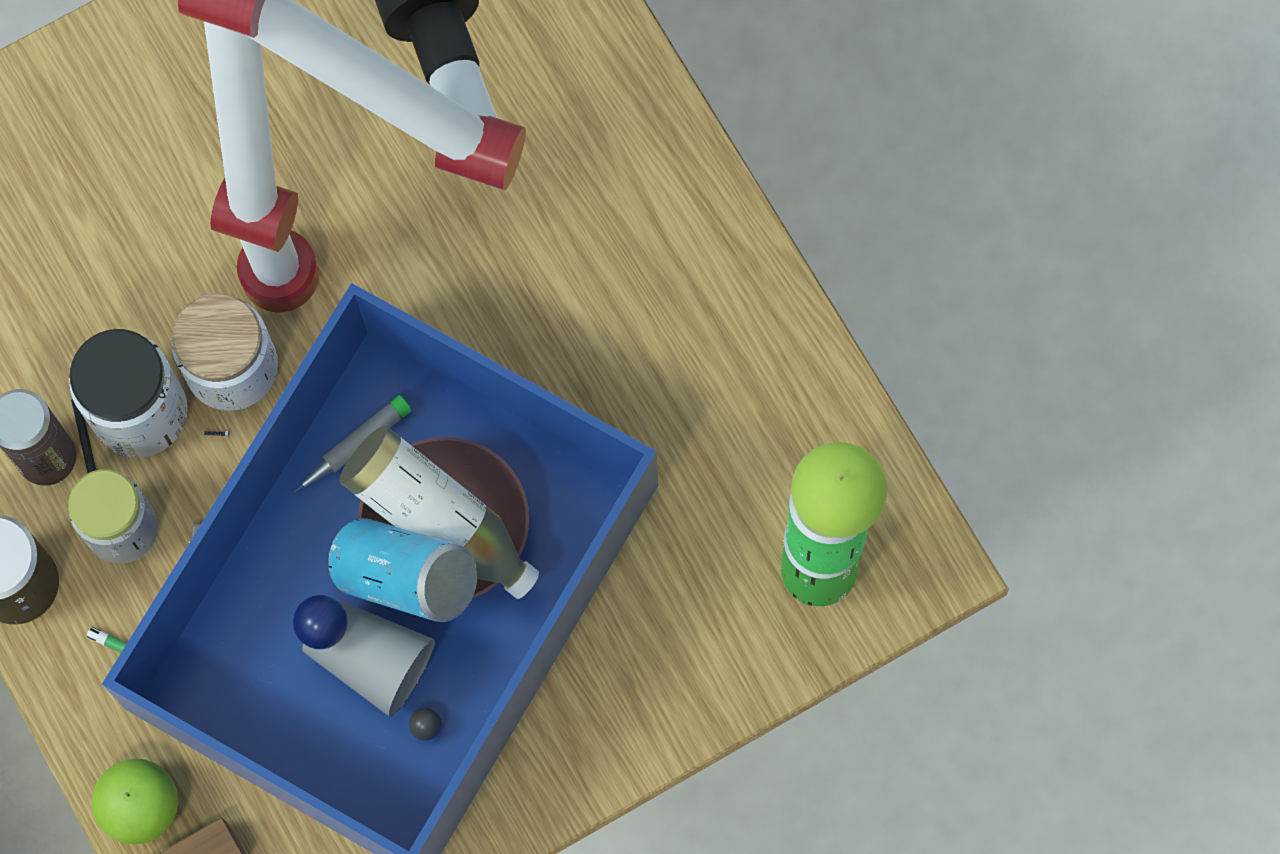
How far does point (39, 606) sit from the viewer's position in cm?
291.9

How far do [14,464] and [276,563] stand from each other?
24.1 cm

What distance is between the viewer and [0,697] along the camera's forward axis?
359.0 centimetres

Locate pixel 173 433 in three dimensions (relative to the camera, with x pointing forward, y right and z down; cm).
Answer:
(296.3, -40.7, 0.6)

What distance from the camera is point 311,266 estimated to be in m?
2.990

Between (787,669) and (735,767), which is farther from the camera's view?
(735,767)

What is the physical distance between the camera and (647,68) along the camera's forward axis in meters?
3.068

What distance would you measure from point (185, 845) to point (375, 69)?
69.7 cm

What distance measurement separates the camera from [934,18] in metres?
3.768

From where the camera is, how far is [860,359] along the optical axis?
299.4cm

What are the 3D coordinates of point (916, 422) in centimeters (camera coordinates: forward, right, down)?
(364.9, 29.7, -0.5)

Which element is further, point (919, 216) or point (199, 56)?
point (919, 216)

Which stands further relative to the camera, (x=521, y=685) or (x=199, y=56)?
(x=199, y=56)

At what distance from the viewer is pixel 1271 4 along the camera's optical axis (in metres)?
3.765

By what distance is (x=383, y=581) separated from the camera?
281.0cm

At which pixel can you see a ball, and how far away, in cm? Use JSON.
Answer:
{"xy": [425, 724], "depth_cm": 288.6}

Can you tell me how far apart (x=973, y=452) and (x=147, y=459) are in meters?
1.027

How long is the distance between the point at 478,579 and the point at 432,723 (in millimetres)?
132
